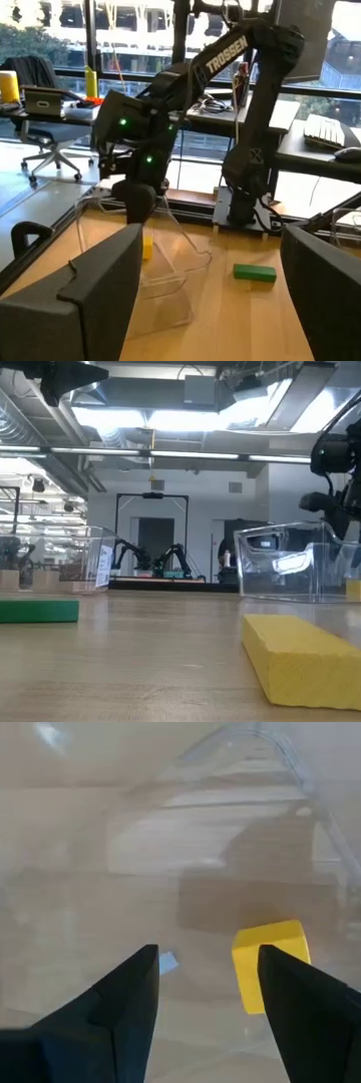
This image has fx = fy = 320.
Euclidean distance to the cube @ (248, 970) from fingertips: 2.9 centimeters.
